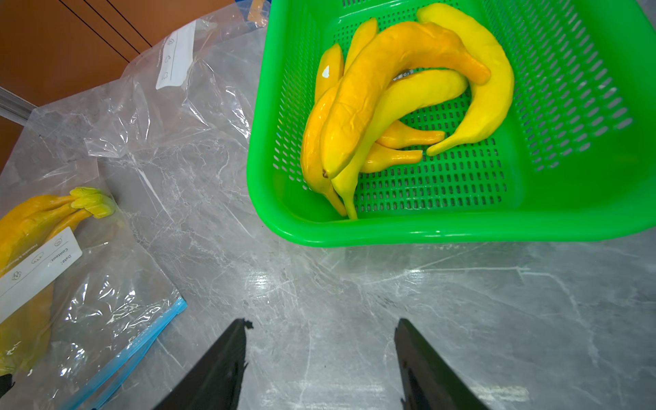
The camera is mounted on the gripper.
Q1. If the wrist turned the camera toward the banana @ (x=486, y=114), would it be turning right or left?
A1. Right.

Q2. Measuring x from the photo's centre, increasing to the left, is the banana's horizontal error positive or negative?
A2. Negative.

